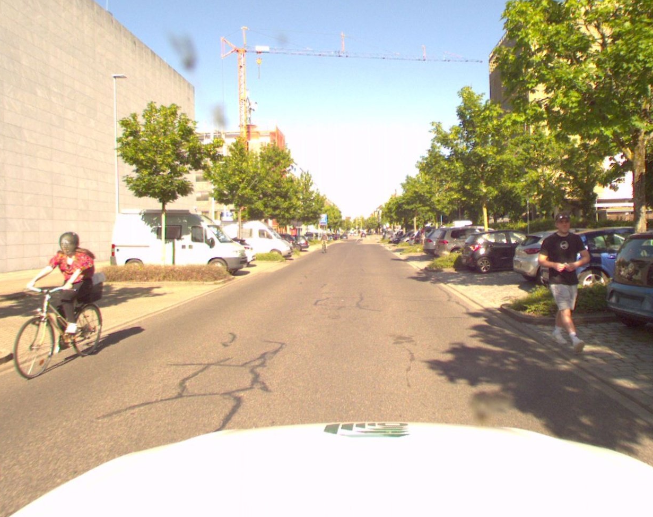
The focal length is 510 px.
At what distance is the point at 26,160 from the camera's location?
81.6 ft

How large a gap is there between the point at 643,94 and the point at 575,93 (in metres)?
1.22

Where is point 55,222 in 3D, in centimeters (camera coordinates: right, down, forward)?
(-1372, -184, 2718)

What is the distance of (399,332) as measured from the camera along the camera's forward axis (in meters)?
7.87

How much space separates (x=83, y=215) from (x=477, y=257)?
22529 mm

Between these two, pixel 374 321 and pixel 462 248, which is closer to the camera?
pixel 374 321

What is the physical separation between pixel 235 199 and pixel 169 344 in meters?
23.3

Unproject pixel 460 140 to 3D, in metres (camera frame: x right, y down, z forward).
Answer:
(5.45, -4.74, 20.27)

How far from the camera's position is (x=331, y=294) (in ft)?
42.2

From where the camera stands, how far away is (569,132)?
9.09m

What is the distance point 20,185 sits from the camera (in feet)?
80.4

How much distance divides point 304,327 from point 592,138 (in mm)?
7112

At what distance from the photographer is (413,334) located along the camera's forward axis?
303 inches

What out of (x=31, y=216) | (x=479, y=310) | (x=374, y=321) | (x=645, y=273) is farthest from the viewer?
(x=31, y=216)

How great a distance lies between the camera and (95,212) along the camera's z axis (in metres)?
31.1

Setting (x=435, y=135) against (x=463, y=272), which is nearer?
(x=463, y=272)

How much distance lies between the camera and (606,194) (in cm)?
6645

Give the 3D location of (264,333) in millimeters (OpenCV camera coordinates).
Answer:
(-928, 1140, 8143)

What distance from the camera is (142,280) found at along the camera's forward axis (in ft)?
58.7

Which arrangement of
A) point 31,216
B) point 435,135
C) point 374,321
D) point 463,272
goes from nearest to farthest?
1. point 374,321
2. point 463,272
3. point 435,135
4. point 31,216

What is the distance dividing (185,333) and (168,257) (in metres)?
12.2

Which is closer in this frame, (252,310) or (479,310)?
(479,310)

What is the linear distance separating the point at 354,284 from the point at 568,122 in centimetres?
781
